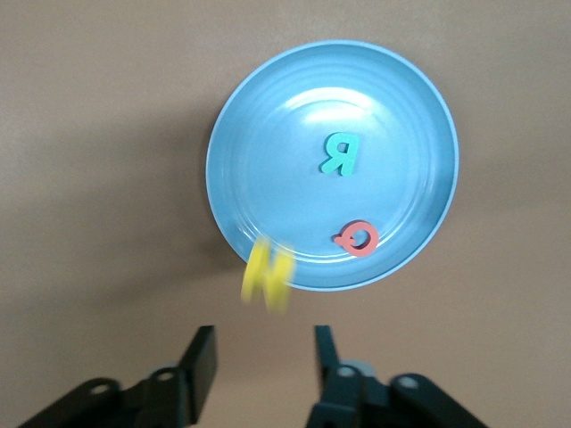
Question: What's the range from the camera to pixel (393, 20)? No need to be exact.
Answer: around 26 cm

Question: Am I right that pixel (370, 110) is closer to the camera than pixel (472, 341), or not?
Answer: yep

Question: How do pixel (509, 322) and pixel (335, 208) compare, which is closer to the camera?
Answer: pixel (335, 208)

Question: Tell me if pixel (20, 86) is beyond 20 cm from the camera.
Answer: yep

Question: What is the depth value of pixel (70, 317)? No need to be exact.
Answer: around 32 cm

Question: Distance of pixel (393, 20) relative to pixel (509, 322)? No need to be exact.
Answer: around 31 cm

